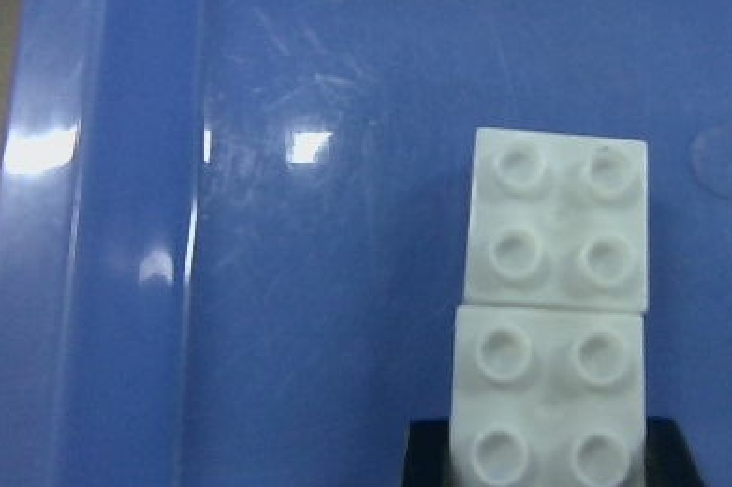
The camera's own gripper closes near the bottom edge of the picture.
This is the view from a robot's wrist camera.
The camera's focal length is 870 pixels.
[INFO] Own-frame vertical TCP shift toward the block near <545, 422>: Up.
